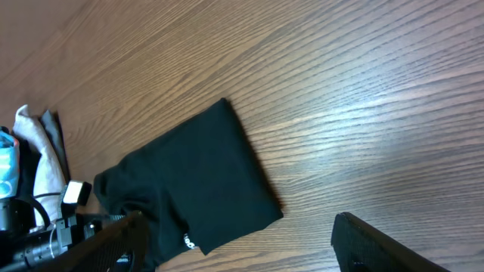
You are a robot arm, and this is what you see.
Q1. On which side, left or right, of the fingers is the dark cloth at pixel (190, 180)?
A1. Left, judging by the image.

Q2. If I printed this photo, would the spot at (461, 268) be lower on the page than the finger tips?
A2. Yes.

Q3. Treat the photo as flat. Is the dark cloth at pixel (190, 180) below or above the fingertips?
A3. The dark cloth at pixel (190, 180) appears above the fingertips in the photo.

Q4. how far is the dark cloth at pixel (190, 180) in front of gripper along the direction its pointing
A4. Around 234mm forward.

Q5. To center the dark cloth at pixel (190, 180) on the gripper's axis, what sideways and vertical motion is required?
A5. It's 75mm left and 143mm down in the gripper's frame.

